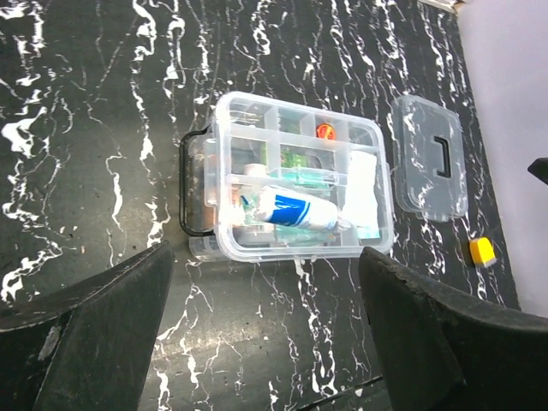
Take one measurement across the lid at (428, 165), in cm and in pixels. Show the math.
Real span ≈ 24.2 cm
Opposite edges: (424, 99), (433, 220)
Apparent span = sqrt((433 - 424)^2 + (220 - 99)^2) = 121 px
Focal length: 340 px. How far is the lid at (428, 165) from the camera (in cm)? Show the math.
Distance from the camera = focal length * real span / apparent span = 340 * 24.2 / 121 = 68.0 cm
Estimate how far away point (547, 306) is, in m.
0.688
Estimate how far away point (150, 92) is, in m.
0.412
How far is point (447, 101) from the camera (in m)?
0.703
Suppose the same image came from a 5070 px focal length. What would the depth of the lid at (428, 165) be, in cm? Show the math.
Distance from the camera = focal length * real span / apparent span = 5070 * 24.2 / 121 = 1014.0 cm
